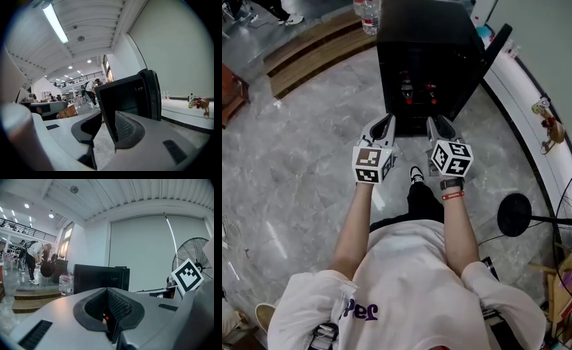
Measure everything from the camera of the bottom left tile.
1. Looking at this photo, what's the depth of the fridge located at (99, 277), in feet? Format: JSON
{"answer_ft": 1.4}
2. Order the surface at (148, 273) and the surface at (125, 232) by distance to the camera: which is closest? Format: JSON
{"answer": "surface at (148, 273)"}
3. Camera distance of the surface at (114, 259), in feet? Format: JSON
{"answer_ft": 5.7}
